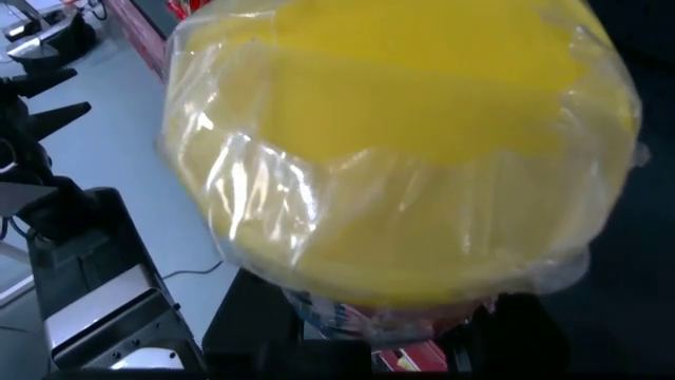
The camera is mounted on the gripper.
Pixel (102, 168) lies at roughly 175.0 centimetres from the camera.
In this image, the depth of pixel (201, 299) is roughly 125.6 centimetres.
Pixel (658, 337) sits 22.4 centimetres from the camera.
